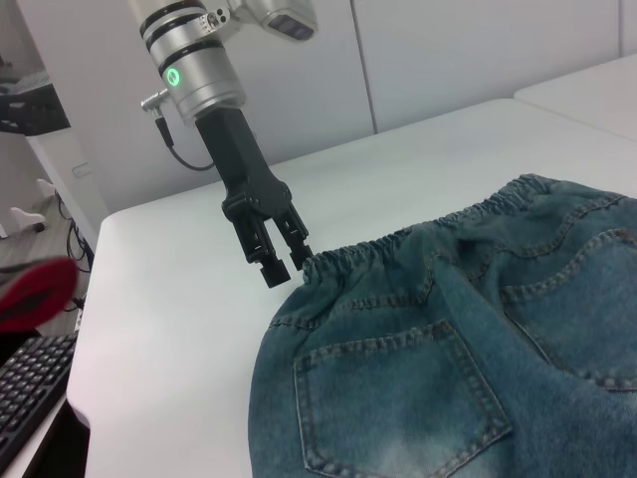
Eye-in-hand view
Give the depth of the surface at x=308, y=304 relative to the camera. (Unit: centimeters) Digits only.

47.6

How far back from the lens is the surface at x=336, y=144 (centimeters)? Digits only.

88.0

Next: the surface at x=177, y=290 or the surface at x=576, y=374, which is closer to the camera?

surface at x=576, y=374

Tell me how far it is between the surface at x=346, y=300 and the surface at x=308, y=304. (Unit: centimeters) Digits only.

3.1

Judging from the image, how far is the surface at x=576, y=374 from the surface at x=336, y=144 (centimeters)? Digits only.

57.4

